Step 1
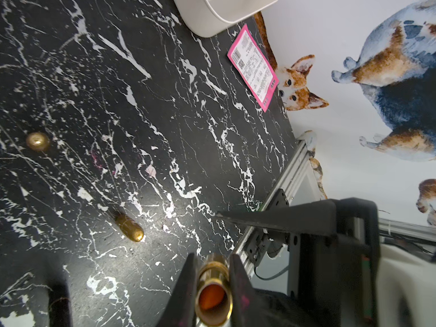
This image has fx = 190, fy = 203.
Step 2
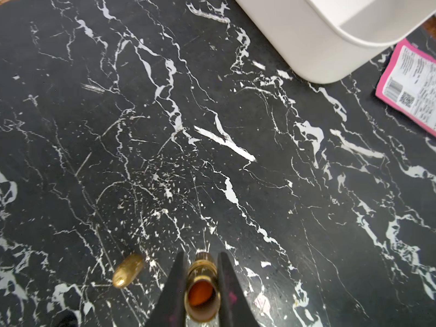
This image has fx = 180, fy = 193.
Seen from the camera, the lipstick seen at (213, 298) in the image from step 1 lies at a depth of 8.0 centimetres.
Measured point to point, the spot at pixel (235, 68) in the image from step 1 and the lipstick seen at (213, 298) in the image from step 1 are 42.6 centimetres apart.
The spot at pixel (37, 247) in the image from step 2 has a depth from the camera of 16.9 centimetres.
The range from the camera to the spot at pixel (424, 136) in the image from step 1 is 44.0 centimetres.
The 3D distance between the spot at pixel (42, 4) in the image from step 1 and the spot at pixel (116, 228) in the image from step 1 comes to 27.6 centimetres.
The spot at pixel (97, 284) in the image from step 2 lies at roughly 17.2 centimetres from the camera.
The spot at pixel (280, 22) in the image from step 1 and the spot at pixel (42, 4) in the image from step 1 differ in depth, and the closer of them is the spot at pixel (42, 4) in the image from step 1.
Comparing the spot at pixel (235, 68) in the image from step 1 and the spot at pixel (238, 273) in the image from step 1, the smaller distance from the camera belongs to the spot at pixel (238, 273) in the image from step 1.
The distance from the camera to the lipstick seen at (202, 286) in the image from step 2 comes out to 8.1 centimetres.
